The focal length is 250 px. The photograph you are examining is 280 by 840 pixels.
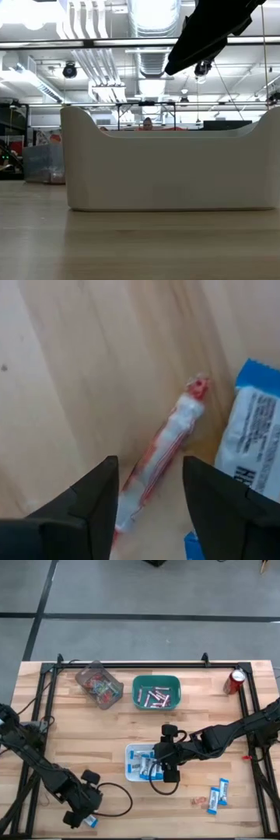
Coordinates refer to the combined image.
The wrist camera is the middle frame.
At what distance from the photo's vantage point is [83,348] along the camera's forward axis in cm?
10.7

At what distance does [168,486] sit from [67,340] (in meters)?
0.078

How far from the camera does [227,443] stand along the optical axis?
0.110m

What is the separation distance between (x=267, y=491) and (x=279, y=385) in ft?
0.153

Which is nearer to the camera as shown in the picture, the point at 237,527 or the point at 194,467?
the point at 237,527

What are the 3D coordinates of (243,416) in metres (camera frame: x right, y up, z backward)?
(0.045, 0.001, -0.110)

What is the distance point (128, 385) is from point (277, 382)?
6.6cm

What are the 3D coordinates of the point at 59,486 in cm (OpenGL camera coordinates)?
(-3.5, -2.9, -10.8)

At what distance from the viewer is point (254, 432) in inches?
4.35

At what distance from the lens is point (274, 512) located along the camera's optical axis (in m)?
0.061

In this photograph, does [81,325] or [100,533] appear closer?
[100,533]

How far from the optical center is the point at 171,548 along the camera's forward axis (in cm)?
11.7

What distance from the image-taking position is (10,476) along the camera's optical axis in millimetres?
104

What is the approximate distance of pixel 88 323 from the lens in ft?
0.352

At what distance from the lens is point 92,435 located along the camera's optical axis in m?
0.109

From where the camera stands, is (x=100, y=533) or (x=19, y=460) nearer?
(x=100, y=533)

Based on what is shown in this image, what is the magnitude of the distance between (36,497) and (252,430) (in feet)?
0.321
